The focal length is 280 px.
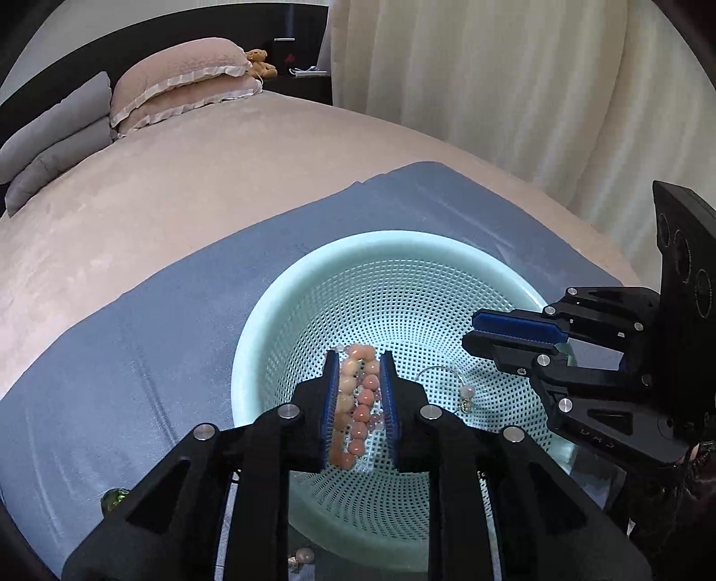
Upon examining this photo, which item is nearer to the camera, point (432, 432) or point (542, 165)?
point (432, 432)

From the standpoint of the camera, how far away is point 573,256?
33.2 centimetres

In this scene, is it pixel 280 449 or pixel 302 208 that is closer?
pixel 280 449

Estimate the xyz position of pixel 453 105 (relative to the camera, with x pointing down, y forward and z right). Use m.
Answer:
(-0.752, 0.887, 0.399)

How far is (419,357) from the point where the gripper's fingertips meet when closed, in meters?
0.095

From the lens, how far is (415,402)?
0.085 metres

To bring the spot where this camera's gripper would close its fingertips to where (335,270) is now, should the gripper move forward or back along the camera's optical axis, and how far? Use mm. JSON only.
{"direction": "forward", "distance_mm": 44}

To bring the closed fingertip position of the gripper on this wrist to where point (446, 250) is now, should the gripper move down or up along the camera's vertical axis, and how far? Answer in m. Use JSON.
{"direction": "up", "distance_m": 0.063}

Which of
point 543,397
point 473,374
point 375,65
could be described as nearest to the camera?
point 543,397

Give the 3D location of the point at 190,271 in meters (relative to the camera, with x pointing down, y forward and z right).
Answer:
(-0.018, 0.239, -0.164)

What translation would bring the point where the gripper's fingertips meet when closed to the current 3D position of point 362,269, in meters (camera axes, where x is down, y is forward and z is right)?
(-0.049, 0.056, 0.005)

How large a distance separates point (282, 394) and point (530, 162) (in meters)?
1.077

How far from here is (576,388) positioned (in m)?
0.092

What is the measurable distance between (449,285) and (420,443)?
0.150 metres

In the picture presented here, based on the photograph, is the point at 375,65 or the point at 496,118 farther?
the point at 375,65

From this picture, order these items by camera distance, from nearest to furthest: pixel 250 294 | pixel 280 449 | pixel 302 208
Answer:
pixel 280 449 < pixel 250 294 < pixel 302 208

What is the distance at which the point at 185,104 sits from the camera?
0.769 metres

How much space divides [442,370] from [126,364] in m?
0.266

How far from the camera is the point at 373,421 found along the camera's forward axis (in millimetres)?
166

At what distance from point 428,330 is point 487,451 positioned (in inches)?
6.19

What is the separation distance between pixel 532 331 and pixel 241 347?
0.154 meters

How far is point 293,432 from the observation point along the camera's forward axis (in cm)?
7.0

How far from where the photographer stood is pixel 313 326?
0.576ft

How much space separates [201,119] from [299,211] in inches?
27.39

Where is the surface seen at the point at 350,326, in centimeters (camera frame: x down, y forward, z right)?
(2.7, 20.3, -0.4)

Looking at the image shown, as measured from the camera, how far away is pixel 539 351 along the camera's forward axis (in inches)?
4.92

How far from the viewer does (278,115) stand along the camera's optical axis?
63.2 centimetres
